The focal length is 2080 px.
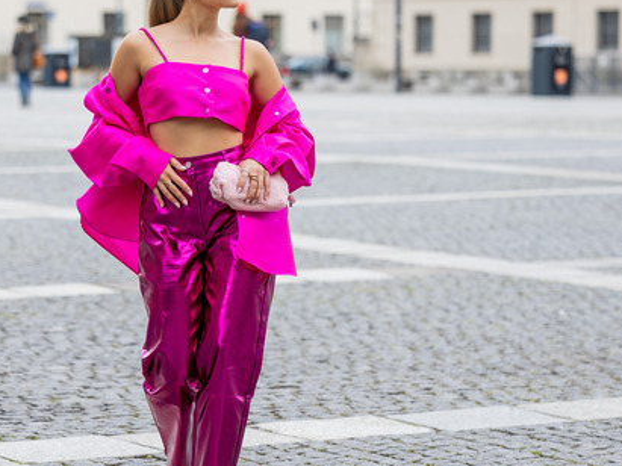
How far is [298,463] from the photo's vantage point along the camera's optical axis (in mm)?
6206

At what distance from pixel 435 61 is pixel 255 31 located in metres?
37.0

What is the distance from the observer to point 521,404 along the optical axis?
727 cm

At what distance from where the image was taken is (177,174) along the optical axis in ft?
16.6

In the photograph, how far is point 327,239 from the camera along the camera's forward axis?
1274 cm

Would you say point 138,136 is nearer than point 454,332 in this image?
Yes

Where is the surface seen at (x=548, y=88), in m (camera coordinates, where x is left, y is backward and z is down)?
(-4.94, -43.65, -3.01)

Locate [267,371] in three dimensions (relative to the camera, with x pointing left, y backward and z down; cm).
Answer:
(17, -796, 53)

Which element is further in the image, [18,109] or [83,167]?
[18,109]

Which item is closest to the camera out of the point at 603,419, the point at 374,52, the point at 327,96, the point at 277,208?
the point at 277,208

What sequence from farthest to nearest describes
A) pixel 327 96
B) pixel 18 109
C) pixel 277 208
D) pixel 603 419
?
pixel 327 96, pixel 18 109, pixel 603 419, pixel 277 208

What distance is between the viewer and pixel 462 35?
2389 inches

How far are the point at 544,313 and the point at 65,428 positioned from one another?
352 centimetres

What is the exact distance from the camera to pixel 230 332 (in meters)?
5.07

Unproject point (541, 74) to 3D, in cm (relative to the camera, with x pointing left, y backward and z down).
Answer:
(-479, -4367, -329)

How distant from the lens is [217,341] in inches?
200

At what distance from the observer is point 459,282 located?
10.7 m

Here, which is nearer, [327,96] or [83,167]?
[83,167]

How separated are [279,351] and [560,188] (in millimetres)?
8656

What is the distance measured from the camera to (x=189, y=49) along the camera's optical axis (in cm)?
515

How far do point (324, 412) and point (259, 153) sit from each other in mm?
2139

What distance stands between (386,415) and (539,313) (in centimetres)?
276

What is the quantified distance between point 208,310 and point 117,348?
3.41 metres
